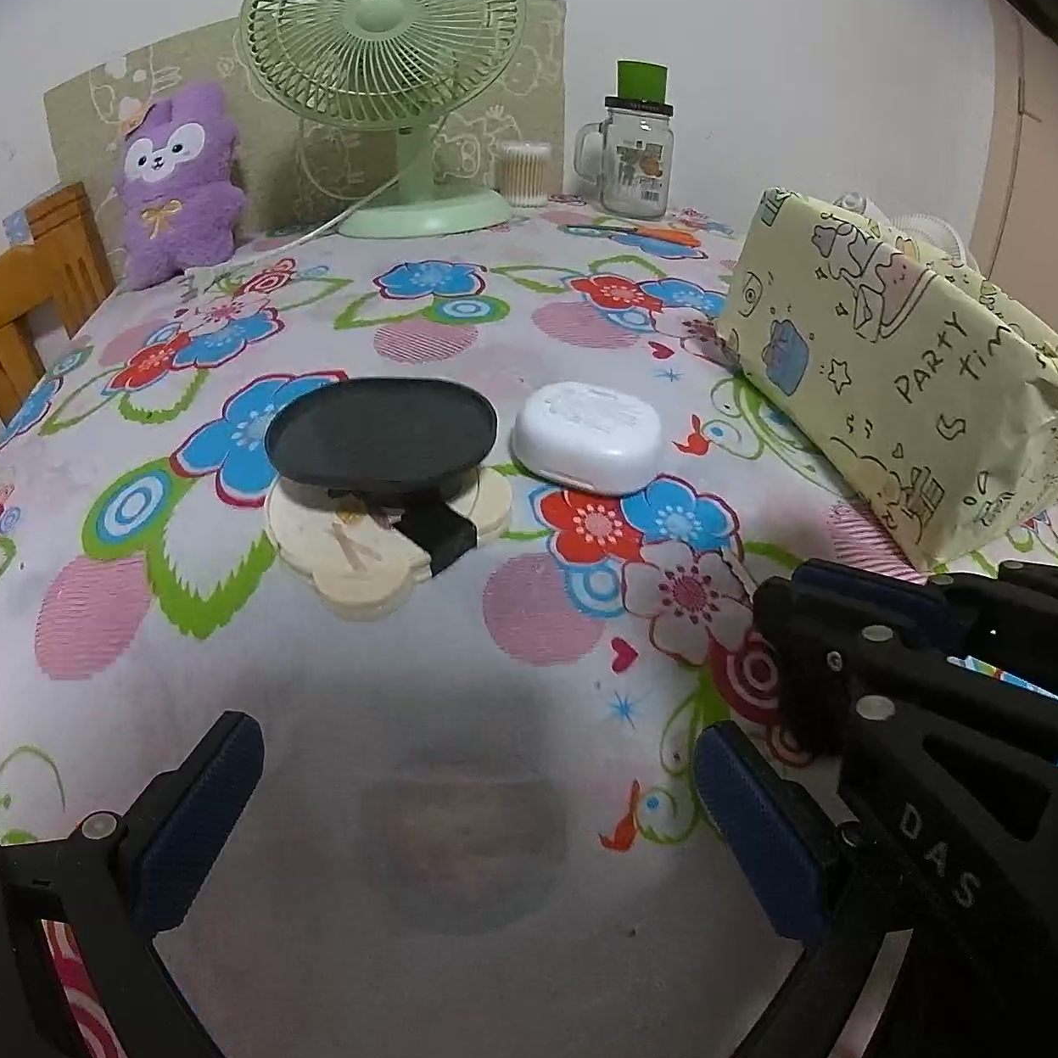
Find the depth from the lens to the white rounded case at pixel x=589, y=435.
16.0 centimetres or so.
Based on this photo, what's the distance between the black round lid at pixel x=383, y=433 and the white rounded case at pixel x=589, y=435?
Close to 6.5 centimetres.
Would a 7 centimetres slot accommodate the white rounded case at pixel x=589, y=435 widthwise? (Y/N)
Y
